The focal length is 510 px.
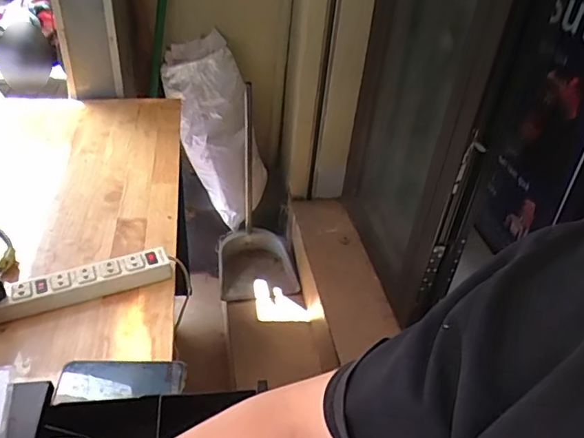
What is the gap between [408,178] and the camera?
5.700 feet

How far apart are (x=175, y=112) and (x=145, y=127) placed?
0.104 meters

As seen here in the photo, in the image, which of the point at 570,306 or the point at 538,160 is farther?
the point at 538,160

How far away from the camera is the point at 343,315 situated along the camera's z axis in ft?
5.011

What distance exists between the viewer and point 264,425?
0.360m

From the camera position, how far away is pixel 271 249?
6.147 feet

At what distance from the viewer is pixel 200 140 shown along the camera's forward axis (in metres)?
1.738

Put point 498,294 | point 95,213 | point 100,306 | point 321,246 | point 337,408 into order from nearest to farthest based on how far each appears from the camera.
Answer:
point 498,294
point 337,408
point 100,306
point 95,213
point 321,246

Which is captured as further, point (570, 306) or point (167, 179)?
point (167, 179)

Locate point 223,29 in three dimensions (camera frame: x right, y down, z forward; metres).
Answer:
(-0.302, -0.833, 2.232)

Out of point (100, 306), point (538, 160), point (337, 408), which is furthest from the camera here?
point (538, 160)

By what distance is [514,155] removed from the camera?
4.138 feet

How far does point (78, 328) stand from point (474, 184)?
3.240ft

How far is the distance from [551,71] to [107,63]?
1110 millimetres

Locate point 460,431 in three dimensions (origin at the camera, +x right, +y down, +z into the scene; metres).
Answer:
(0.075, 0.095, 0.235)

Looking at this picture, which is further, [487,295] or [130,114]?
[130,114]

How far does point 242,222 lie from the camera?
186.1cm

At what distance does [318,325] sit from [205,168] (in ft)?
2.155

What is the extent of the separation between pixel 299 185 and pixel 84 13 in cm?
91.2

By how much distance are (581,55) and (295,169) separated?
3.065 ft

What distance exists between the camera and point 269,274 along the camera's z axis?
6.016ft

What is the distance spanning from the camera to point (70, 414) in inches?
22.22

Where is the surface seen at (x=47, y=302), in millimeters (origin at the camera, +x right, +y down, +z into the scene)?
(-377, 129, 764)
